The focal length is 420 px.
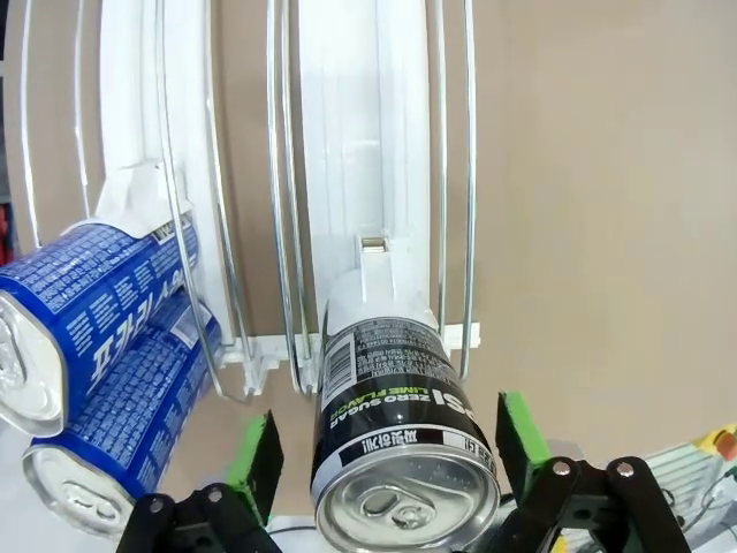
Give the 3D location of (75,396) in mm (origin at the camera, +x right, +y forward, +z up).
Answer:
(-89, 102, -35)

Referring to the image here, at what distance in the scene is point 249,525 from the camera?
0.081 meters

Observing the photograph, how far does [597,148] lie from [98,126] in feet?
0.970

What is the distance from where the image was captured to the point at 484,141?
0.705 feet

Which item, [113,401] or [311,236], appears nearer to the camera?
[113,401]

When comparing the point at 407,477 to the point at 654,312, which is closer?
the point at 407,477

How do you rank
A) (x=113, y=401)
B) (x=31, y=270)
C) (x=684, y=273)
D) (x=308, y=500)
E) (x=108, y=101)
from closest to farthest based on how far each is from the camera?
1. (x=31, y=270)
2. (x=113, y=401)
3. (x=108, y=101)
4. (x=684, y=273)
5. (x=308, y=500)

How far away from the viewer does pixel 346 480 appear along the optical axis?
0.100 metres

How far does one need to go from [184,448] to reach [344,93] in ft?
0.871

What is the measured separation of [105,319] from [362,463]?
0.093m

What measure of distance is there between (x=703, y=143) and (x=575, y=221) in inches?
5.07

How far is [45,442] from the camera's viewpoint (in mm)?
102

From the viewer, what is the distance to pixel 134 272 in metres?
0.141

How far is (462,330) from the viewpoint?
0.249 meters

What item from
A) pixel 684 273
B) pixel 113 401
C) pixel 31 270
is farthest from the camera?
pixel 684 273

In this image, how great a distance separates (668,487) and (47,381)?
33.74 inches

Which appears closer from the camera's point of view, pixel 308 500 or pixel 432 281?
pixel 432 281

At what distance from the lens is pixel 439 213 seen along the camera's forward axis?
0.745 feet

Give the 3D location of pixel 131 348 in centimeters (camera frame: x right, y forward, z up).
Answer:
(-10.1, 15.8, -2.8)

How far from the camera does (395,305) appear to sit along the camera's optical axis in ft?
0.594

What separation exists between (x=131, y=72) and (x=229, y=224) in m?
0.106

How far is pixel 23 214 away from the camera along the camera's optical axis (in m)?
0.209

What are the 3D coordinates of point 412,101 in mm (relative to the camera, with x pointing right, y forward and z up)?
(23, 201, 93)
